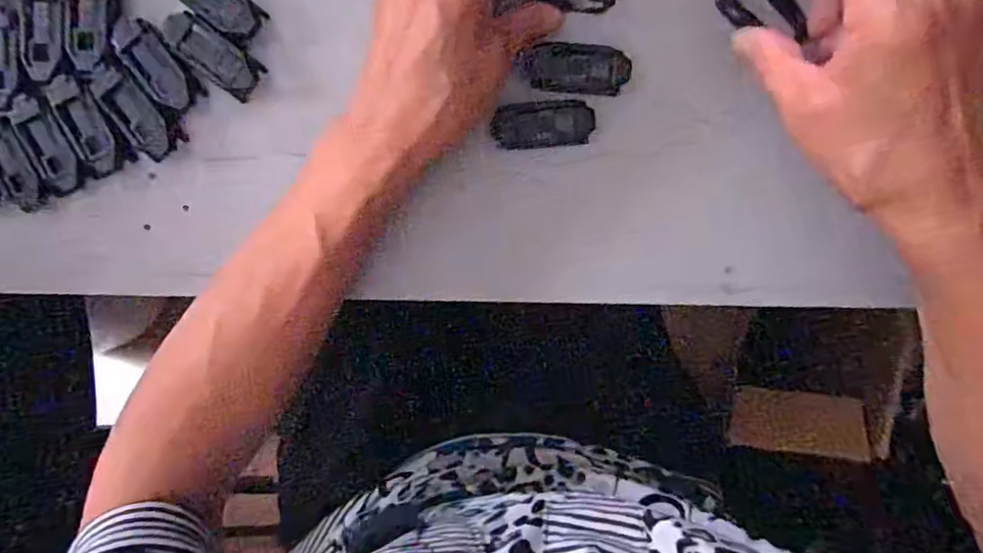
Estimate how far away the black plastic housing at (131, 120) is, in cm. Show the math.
Edge pixels: (99, 69), (167, 156)
Real size ≈ 5.5 cm
Size in pixels = √((167 - 99)² + (156 - 69)²) = 110 px
Focal length ≈ 590 px
Depth = focal length · real size / size in pixels = 590 · 5.5 / 110 = 29.5 cm
